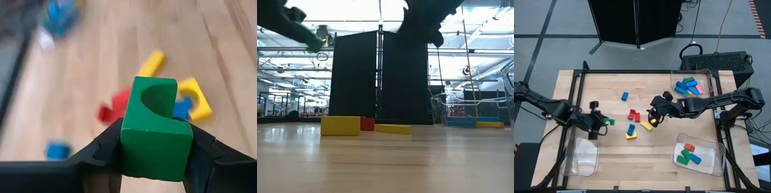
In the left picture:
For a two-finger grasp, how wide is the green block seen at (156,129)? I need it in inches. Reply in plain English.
The width of the green block seen at (156,129) is 1.2 in.

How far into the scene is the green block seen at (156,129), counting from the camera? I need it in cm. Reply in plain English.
The estimated depth of the green block seen at (156,129) from the camera is 7.3 cm.

